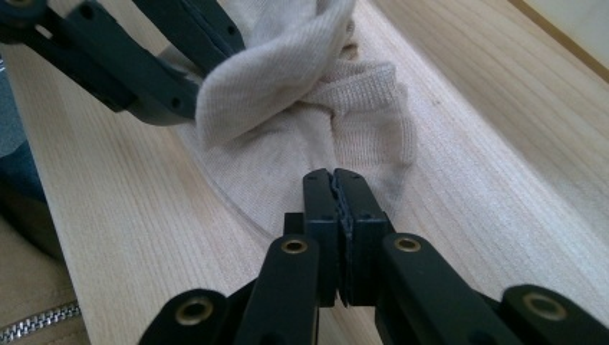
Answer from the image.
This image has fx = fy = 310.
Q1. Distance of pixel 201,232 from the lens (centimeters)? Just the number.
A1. 12.1

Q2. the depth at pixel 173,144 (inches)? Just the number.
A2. 5.3

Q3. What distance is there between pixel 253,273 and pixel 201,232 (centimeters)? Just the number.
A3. 2.6

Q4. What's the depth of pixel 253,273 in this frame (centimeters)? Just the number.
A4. 11.4

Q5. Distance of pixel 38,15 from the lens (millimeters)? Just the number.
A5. 72

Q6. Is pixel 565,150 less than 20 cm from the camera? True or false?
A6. true

